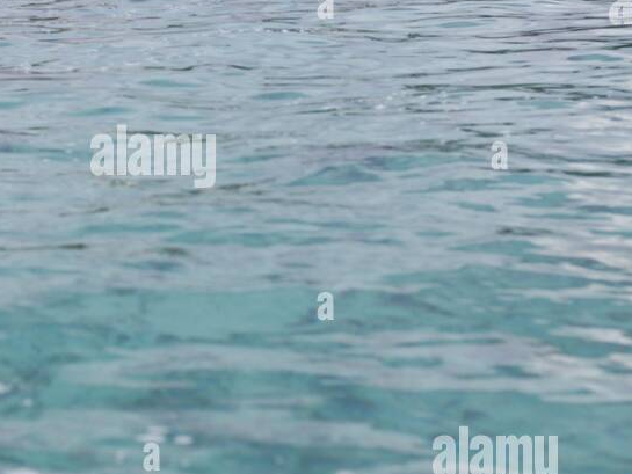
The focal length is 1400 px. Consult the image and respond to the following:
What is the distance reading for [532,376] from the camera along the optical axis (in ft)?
16.9

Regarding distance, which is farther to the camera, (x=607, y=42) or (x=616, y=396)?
(x=607, y=42)

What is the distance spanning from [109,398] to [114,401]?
0.04 m

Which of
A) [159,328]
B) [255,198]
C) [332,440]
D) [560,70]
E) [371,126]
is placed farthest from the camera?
[560,70]

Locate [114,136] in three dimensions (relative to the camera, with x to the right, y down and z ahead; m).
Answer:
(-1.26, -0.63, 8.68)

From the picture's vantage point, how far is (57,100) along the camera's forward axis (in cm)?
977

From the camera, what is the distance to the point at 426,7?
47.8 ft

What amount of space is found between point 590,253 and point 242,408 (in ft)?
7.51

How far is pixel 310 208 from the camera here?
282 inches

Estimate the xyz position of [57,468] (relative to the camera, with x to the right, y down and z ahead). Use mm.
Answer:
(-821, 740, 4398)

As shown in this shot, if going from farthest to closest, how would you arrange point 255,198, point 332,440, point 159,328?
point 255,198, point 159,328, point 332,440

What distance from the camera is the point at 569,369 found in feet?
17.1

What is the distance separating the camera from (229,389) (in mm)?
5001

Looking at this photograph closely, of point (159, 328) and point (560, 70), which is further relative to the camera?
point (560, 70)

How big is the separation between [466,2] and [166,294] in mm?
9691

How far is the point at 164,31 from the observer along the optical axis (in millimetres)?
13007

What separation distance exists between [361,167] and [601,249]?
1787 mm

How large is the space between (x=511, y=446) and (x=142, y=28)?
9321mm

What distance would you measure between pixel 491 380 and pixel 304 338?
30.8 inches

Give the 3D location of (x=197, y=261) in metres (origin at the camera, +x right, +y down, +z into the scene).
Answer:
(-0.54, 0.11, 6.34)

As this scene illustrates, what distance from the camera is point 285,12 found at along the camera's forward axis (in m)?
14.3

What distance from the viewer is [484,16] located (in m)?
13.9

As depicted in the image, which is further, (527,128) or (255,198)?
(527,128)
